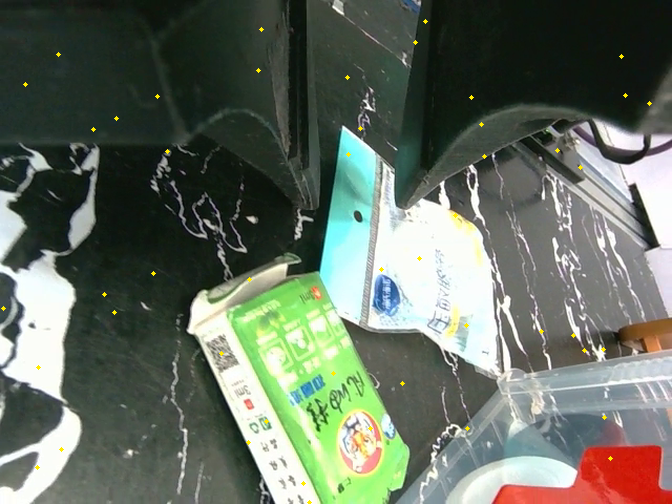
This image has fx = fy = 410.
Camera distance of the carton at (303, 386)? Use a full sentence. The z-distance from the camera to the carton at (303, 386) is 99 millimetres.
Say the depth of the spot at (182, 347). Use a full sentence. The range from the camera to the spot at (182, 347) is 106 millimetres.
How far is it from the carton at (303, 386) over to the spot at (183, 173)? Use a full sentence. The spot at (183, 173) lies at a distance from the carton at (303, 386) of about 72 millimetres.
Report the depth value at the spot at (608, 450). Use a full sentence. The spot at (608, 450) has a depth from the camera of 112 millimetres.
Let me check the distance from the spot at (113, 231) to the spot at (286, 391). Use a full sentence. The distance separating the spot at (113, 231) and the spot at (286, 391) is roughly 59 millimetres.
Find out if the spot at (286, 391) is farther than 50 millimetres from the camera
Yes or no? yes
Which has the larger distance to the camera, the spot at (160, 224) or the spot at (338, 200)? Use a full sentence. Comparing the spot at (160, 224) with the spot at (338, 200), the object at greater depth is the spot at (338, 200).
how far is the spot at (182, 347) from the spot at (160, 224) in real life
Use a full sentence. The direct distance between the spot at (160, 224) and the spot at (182, 347) works out to 34 millimetres.
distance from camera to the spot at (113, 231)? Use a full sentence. The camera is separated from the spot at (113, 231) by 105 millimetres.
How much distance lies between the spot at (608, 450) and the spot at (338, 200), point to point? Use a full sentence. The spot at (608, 450) and the spot at (338, 200) sit about 111 millimetres from each other.
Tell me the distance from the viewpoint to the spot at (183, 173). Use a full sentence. From where the picture was taken, the spot at (183, 173) is about 124 millimetres away.
